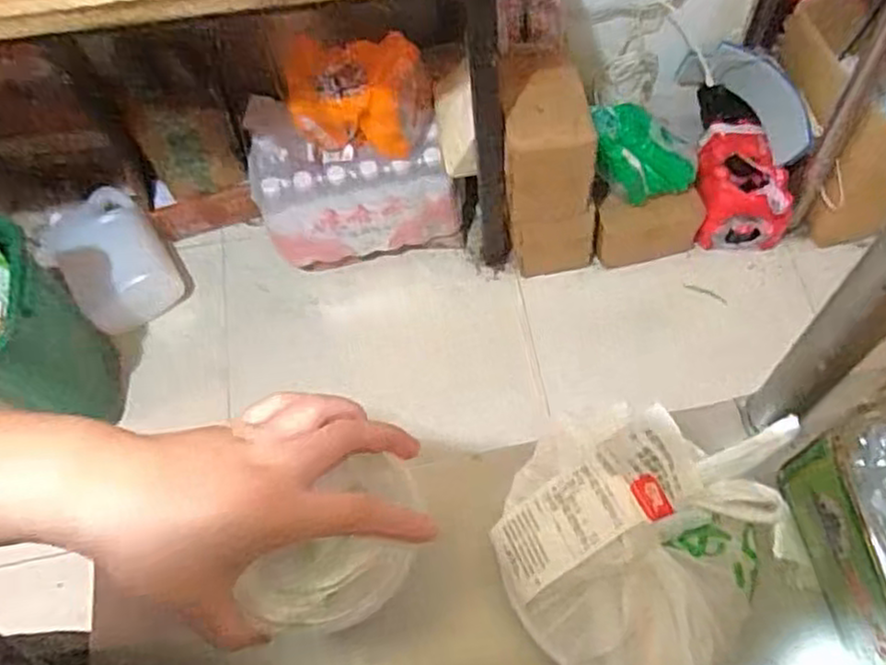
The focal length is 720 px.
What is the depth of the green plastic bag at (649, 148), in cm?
139.1
